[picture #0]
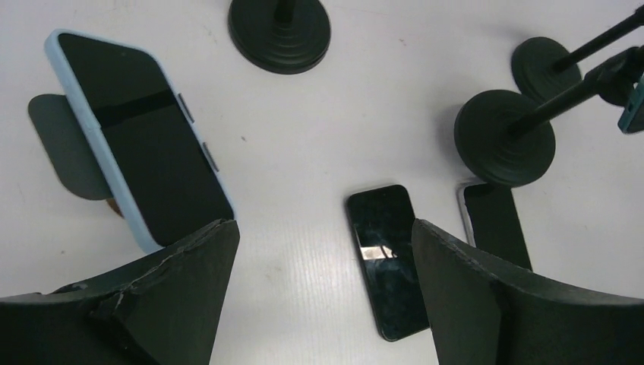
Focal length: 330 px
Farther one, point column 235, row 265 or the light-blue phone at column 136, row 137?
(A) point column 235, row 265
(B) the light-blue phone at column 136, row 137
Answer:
(A)
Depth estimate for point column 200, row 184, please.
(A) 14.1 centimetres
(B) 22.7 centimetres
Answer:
(B)
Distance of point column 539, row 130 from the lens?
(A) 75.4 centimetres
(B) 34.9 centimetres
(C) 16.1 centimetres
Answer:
(B)
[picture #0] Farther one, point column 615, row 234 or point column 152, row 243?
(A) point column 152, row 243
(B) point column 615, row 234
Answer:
(B)
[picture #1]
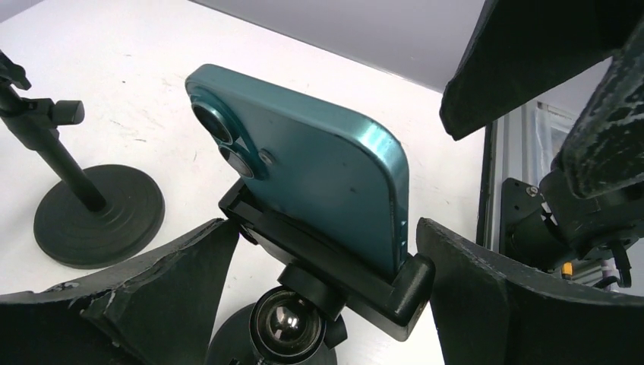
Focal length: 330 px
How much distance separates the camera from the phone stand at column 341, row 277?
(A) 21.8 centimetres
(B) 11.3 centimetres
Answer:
(B)
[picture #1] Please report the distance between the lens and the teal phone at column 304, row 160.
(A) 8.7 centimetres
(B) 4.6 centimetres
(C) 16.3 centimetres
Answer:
(A)
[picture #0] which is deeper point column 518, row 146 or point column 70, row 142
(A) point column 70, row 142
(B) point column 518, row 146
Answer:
(B)
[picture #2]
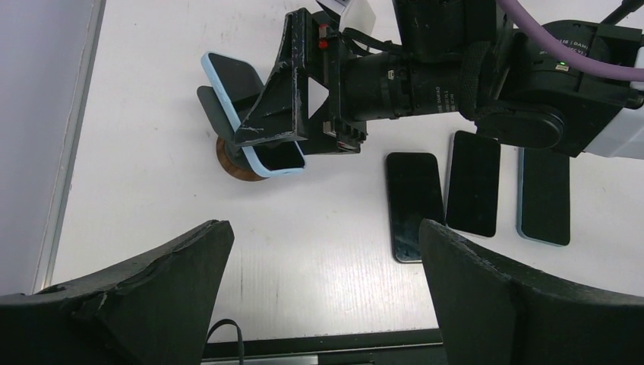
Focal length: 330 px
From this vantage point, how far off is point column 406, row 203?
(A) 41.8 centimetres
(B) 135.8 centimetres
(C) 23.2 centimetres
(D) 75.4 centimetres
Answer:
(A)
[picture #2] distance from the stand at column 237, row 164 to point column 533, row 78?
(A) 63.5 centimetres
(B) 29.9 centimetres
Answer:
(B)
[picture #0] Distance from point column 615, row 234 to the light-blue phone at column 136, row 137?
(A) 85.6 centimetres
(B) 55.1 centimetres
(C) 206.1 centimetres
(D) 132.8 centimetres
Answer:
(B)
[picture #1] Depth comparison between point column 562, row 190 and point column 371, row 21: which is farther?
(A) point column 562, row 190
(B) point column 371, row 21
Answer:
(B)
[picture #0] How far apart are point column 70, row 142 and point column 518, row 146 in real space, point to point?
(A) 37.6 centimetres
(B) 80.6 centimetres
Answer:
(A)
